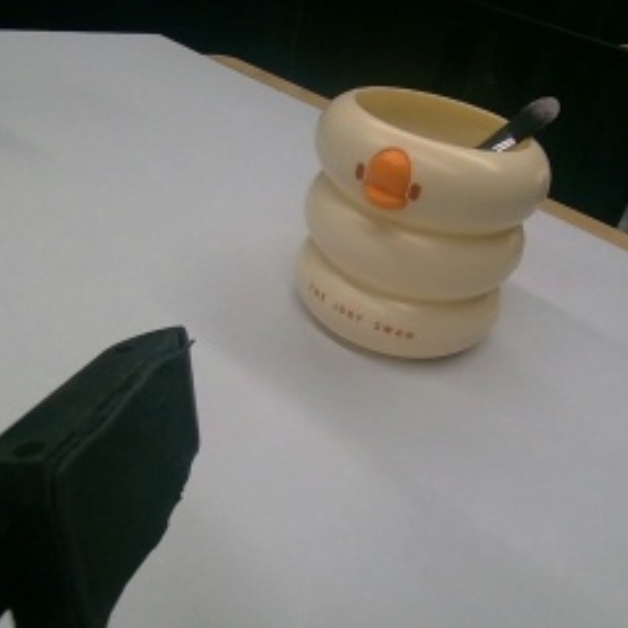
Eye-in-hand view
[request] To move the view from the cup at column 422, row 202 over to the makeup brush at column 537, row 113, should the frame pan right or left?
[reply] Right.
[request] Hit the makeup brush at column 537, row 113 from its left side, as seen in the image: would it move toward the picture's middle?
[reply] No.
